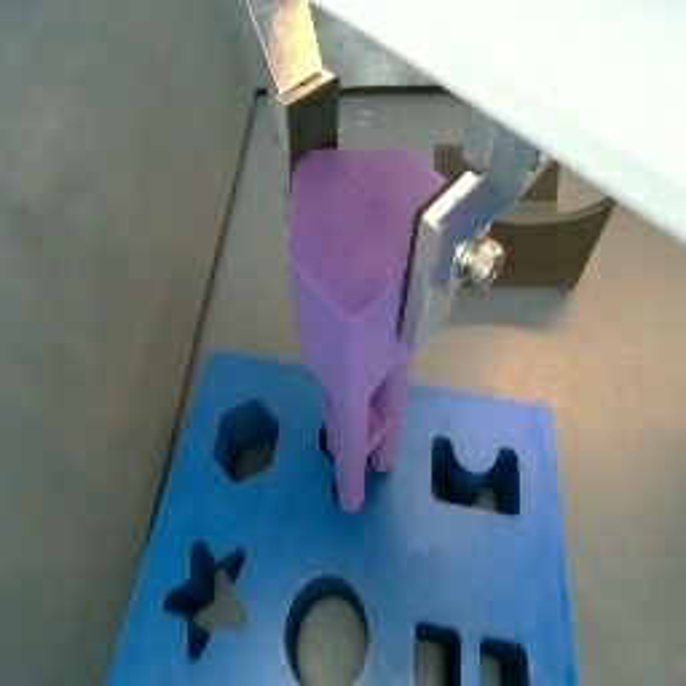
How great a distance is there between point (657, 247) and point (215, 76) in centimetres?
46.2

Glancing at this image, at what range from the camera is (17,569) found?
0.23 metres

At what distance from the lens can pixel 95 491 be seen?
0.27 metres

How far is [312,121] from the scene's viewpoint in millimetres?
142

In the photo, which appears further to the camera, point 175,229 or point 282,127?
point 175,229

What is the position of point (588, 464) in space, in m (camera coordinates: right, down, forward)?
(0.182, 0.064, 0.299)

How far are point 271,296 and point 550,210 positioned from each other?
27.2 cm

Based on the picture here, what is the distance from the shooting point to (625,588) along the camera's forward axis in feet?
0.87

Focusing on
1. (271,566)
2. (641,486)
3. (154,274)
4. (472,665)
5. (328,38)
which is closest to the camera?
(472,665)

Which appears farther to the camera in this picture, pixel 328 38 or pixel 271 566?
pixel 328 38

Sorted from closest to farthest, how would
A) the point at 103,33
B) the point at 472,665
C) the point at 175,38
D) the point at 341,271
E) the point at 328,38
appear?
the point at 341,271, the point at 472,665, the point at 103,33, the point at 175,38, the point at 328,38

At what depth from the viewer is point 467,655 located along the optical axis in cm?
20.8

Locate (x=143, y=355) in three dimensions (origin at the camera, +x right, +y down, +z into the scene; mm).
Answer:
(-144, 5, 314)

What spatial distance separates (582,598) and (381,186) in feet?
0.79

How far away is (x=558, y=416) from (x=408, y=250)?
242 mm

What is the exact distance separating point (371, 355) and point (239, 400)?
159 mm

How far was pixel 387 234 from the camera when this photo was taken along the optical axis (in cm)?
14.0

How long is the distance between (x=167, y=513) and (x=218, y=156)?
28.7cm

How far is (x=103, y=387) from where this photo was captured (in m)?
0.29

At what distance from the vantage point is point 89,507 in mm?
260

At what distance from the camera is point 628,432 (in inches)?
12.13

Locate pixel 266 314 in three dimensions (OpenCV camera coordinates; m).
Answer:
(-0.060, -0.021, 0.370)

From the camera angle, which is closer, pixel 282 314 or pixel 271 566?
pixel 271 566
